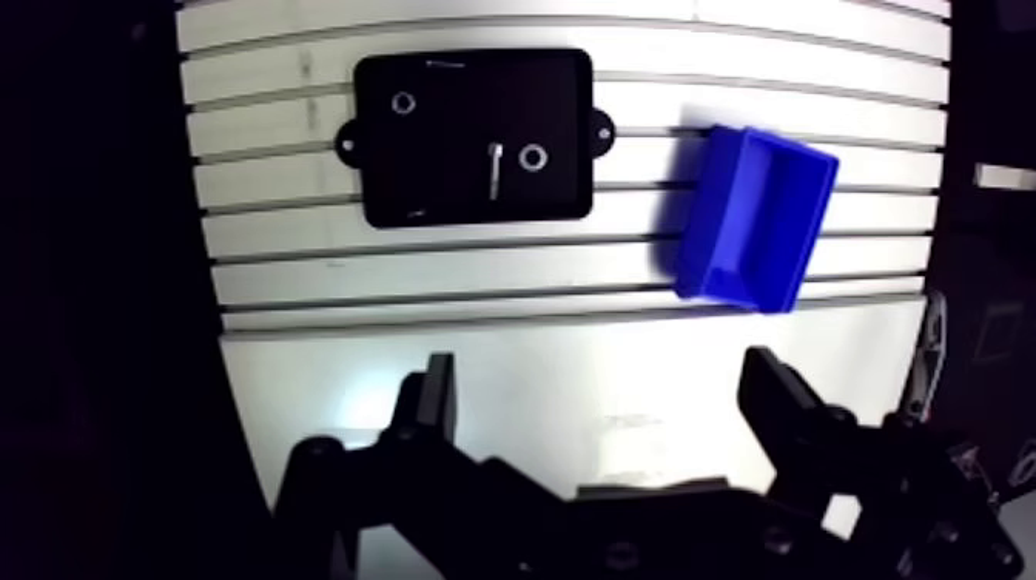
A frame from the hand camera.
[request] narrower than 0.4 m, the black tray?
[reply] Yes
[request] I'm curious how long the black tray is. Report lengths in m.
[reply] Looks like 0.240 m.
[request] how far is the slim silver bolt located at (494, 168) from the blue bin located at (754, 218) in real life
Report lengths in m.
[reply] Roughly 0.260 m in a straight line.
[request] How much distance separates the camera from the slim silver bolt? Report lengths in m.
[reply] I'd estimate 0.501 m.
